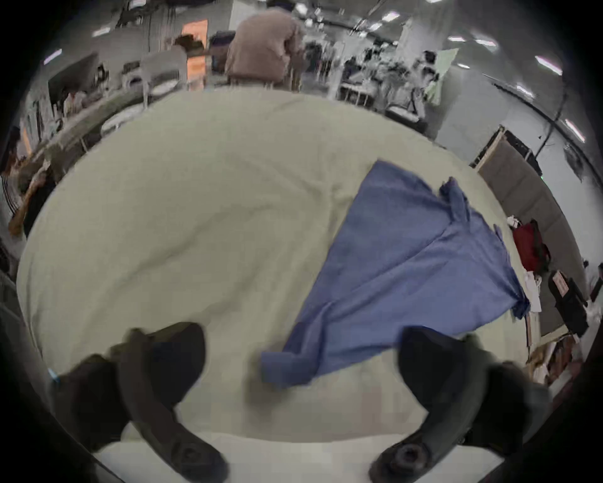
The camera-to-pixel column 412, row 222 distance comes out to 26.7 cm.
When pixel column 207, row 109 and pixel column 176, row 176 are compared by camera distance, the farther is pixel column 207, row 109.
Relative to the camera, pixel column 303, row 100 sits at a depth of 54.8 cm.
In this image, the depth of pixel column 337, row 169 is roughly 30.2 cm.
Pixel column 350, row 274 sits 19.2 cm from the camera.
